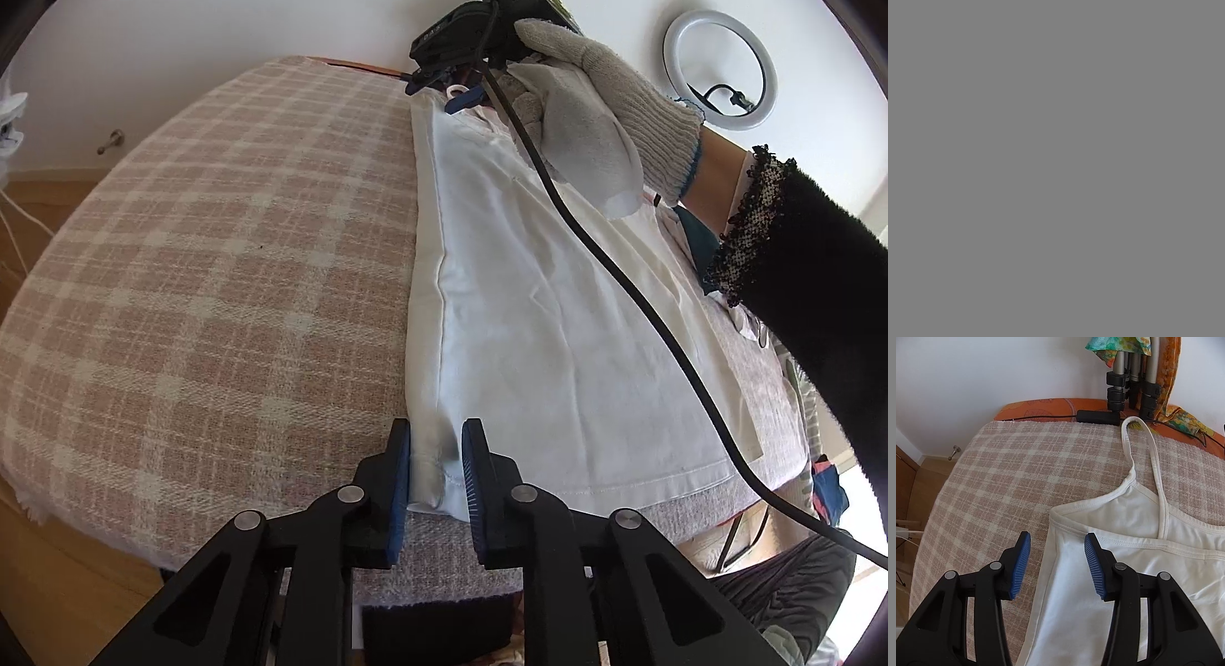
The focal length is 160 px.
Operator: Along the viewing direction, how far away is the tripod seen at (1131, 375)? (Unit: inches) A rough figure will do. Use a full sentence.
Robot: The camera is separated from the tripod seen at (1131, 375) by 6 inches.
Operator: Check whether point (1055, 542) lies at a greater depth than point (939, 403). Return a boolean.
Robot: False
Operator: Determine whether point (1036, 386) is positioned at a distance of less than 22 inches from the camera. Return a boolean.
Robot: True
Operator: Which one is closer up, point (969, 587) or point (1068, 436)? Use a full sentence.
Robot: Comparing point (969, 587) with point (1068, 436), the nearer to the camera is point (969, 587).
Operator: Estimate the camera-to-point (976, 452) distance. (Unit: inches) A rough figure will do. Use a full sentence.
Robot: The depth of point (976, 452) is 9 inches.
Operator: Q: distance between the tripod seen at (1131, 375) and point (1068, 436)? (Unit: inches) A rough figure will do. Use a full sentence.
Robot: As the crow flies, the tripod seen at (1131, 375) to point (1068, 436) is 5 inches.
